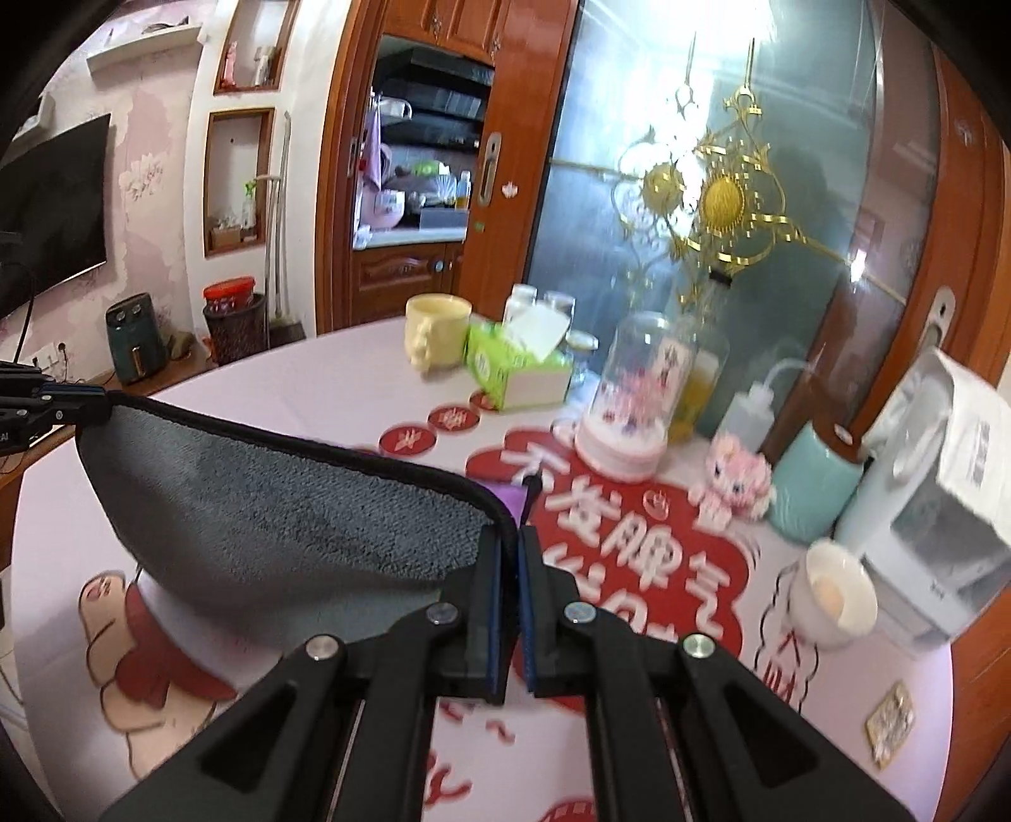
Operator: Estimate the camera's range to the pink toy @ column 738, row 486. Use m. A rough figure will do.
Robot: 0.36 m
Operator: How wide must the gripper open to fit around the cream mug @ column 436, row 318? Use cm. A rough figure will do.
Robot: 8 cm
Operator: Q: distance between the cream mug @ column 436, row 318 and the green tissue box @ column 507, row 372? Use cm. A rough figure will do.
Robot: 12 cm
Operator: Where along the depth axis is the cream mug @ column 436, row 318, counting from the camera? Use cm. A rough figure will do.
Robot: 48 cm
